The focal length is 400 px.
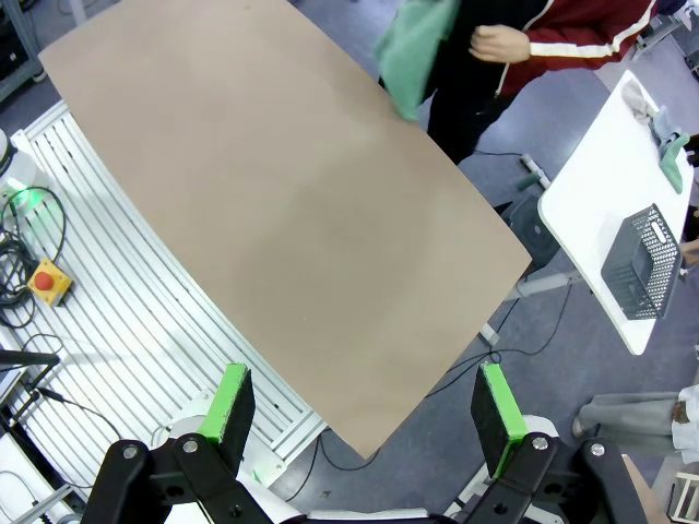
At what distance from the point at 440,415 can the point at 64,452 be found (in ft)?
4.92

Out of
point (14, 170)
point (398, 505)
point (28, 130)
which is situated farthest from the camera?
point (398, 505)

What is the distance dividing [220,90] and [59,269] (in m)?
0.53

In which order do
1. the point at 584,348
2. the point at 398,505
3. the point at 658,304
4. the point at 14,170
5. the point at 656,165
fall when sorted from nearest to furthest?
1. the point at 14,170
2. the point at 658,304
3. the point at 656,165
4. the point at 398,505
5. the point at 584,348

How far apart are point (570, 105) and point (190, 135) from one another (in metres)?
2.78

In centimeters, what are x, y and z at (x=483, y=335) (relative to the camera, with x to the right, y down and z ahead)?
(63.4, 31.0, 181.6)

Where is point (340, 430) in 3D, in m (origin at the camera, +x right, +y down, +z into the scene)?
(-0.020, 0.292, 0.686)

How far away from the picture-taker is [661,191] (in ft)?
3.87

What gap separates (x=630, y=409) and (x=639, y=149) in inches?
47.38

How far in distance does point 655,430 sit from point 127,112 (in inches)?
86.77

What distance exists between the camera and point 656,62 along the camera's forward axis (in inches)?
98.60

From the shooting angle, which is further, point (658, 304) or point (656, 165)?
point (656, 165)

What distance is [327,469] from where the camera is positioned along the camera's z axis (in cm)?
151.6

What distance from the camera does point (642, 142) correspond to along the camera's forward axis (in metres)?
1.21

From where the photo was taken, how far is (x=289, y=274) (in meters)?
0.72

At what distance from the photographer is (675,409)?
121.9 cm

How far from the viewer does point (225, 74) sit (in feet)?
2.50

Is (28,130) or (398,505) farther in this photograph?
(398,505)

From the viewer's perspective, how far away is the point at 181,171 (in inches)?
27.48

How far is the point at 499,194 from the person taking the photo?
2.04 m

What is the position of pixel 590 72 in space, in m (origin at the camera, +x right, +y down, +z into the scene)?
(2.077, -1.723, 2.689)

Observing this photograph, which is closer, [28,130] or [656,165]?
[28,130]

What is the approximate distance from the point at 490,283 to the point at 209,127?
683 mm
